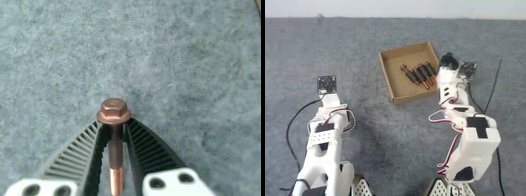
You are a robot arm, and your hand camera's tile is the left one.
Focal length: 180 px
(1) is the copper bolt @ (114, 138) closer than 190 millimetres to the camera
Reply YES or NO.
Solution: YES.
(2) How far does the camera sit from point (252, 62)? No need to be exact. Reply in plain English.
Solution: The depth is 163 millimetres.
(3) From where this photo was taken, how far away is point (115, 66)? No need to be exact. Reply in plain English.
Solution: The camera is 174 millimetres from point (115, 66).
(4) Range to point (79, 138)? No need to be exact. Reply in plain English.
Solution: Looks like 104 millimetres.
